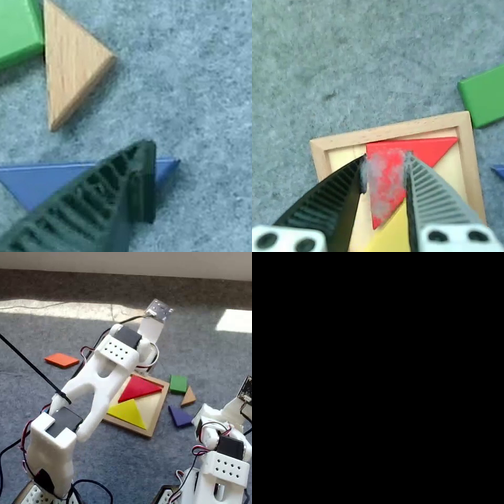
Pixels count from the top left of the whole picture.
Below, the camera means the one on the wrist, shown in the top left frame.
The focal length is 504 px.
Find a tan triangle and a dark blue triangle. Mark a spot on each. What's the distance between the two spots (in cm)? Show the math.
Tan triangle: at (73, 61), depth ≈ 17.6 cm
Dark blue triangle: at (39, 182), depth ≈ 17.2 cm
Gap across the image ≈ 4.2 cm
Depth gap = 17.6 - 17.2 = 0.4 cm
Distance = √(gap across the image² + depth gap²) = √(4.2² + 0.4²) = 4.2 cm
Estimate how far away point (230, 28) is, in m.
0.177
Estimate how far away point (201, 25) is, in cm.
17.9
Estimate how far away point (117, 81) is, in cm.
18.2
